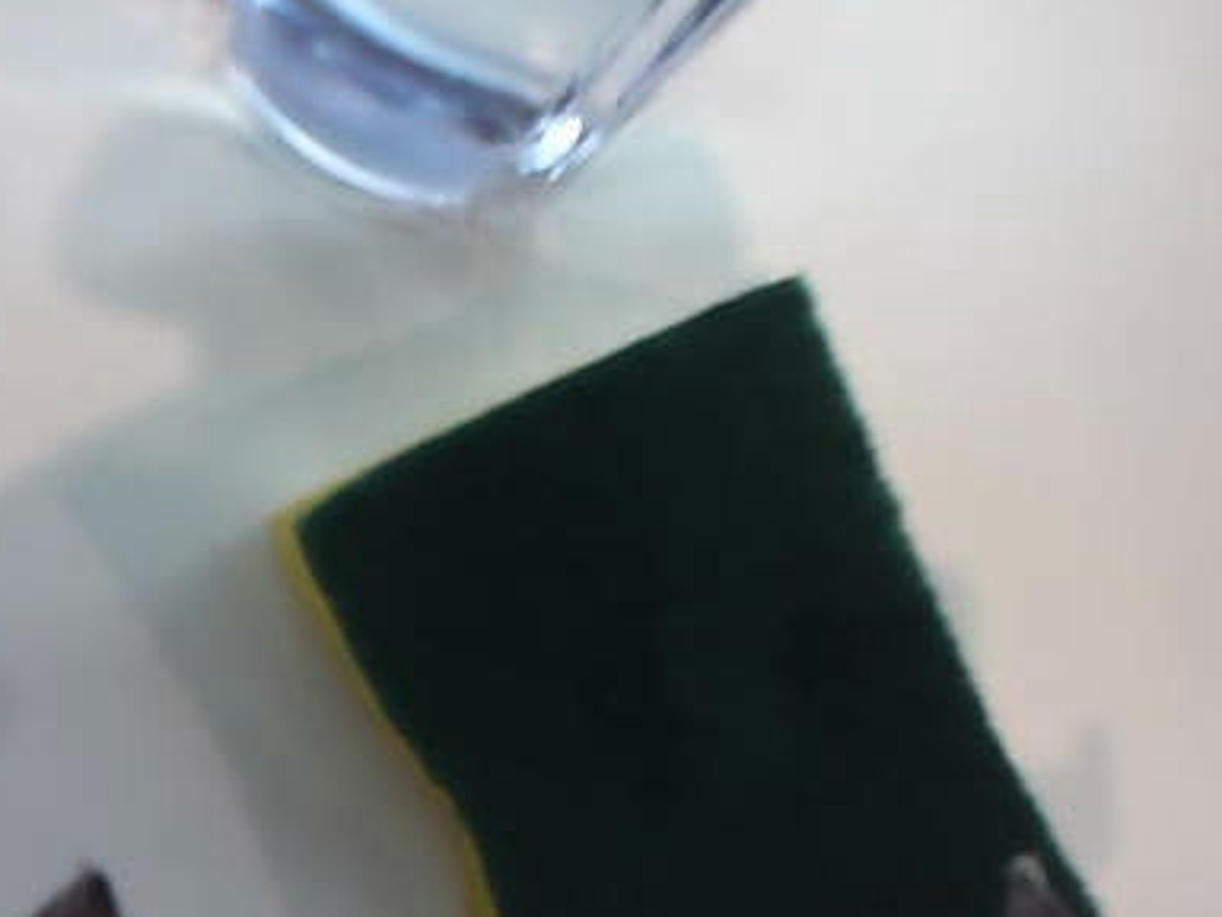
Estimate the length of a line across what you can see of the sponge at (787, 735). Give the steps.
Real size ≈ 6.4 cm
Opposite edges: (482, 876), (959, 657)
Size in pixels = √((959 - 482)² + (876 - 657)²) = 525 px
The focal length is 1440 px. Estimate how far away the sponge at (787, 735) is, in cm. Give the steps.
Distance = focal length × real size / size in pixels = 1440 × 6.4 / 525 = 17.6 cm
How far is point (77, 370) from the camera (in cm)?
17.6
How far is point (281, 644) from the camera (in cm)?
18.0
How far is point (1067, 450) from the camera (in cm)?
22.5
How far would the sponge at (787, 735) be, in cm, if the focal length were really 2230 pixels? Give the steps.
Distance = focal length × real size / size in pixels = 2230 × 6.4 / 525 = 27.2 cm
